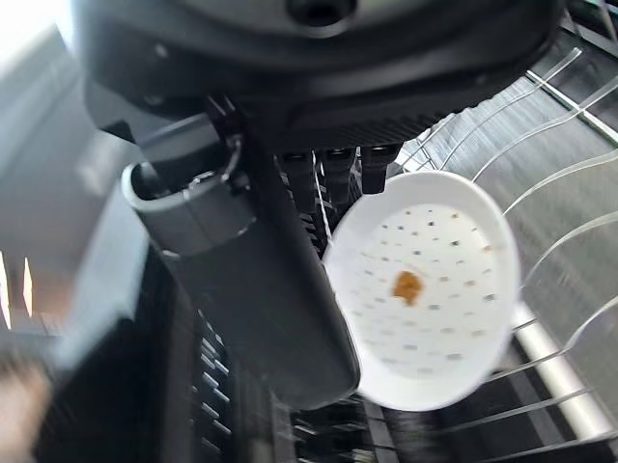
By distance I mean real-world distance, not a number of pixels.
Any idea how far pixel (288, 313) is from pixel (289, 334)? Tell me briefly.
I get 6 mm.

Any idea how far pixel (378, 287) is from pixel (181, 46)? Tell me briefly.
I get 252 mm.

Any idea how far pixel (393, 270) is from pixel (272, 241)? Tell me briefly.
I get 224 mm.

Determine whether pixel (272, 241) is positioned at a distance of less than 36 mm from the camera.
nope

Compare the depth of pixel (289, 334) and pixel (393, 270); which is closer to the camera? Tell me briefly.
Pixel (289, 334) is nearer.

